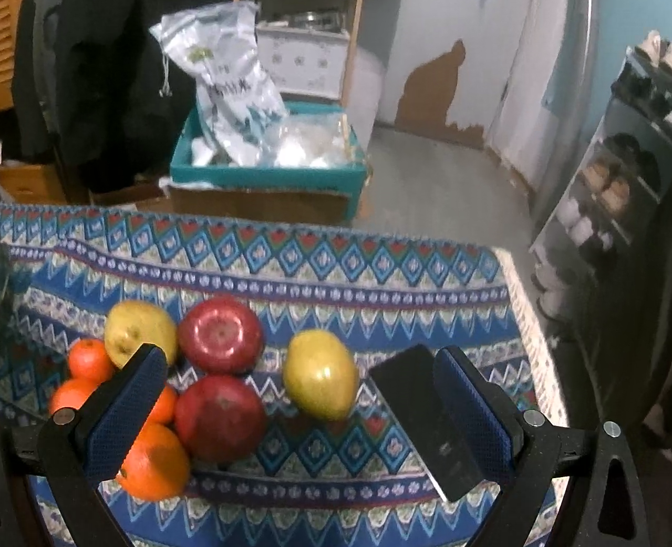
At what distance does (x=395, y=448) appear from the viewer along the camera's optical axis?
262 mm

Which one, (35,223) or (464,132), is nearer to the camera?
(35,223)

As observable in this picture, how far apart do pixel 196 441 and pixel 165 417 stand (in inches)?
1.53

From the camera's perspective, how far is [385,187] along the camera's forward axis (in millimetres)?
1232

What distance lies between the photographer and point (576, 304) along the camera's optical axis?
0.88 m

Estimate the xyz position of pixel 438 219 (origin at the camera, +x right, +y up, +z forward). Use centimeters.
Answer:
(38.6, 19.7, 115.6)

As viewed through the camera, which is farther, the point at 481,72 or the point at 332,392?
the point at 481,72

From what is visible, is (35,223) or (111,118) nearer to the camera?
(35,223)

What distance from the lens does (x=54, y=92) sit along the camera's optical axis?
0.39 metres

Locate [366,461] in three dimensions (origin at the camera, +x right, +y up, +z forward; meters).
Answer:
(0.031, -0.165, 0.250)

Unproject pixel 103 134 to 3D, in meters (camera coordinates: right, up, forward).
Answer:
(-0.492, 0.297, 0.517)

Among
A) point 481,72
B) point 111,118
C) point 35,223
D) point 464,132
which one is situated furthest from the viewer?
point 464,132

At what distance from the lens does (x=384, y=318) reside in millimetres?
353

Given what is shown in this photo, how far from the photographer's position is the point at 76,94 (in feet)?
1.32

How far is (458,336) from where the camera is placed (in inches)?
13.61

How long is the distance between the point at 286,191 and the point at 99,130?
1.436ft

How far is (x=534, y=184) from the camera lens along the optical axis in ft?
4.68

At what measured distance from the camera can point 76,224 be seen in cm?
31.2

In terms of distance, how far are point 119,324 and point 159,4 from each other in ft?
1.99

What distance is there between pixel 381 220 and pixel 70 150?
0.94 metres

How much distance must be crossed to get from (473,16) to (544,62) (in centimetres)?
42.6

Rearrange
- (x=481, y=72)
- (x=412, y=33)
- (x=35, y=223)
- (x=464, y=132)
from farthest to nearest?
(x=464, y=132)
(x=481, y=72)
(x=412, y=33)
(x=35, y=223)

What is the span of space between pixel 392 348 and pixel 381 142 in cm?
137.9
